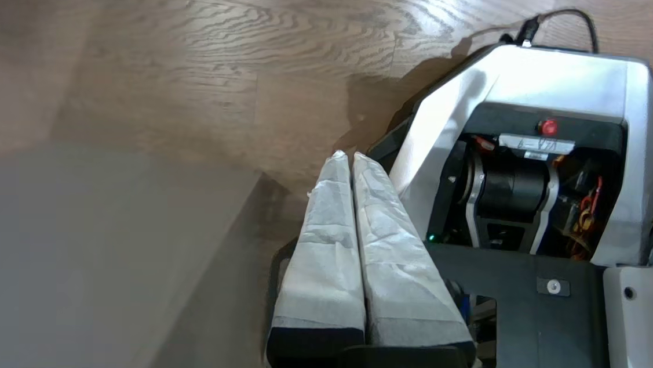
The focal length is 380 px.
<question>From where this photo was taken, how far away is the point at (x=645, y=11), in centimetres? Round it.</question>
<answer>Approx. 81 cm.</answer>
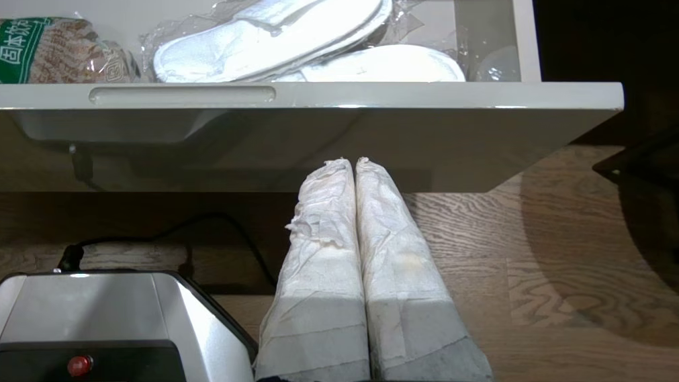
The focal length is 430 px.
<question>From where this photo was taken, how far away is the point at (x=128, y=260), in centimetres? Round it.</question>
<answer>Approx. 81 cm.</answer>
